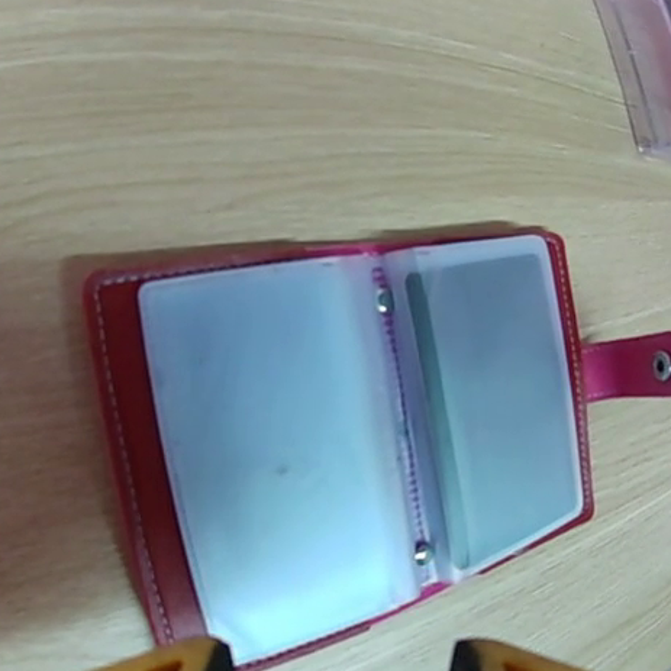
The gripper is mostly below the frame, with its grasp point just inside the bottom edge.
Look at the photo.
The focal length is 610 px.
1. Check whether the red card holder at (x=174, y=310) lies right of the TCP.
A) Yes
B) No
B) No
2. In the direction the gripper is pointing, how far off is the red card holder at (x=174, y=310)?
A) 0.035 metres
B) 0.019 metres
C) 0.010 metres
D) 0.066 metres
D) 0.066 metres
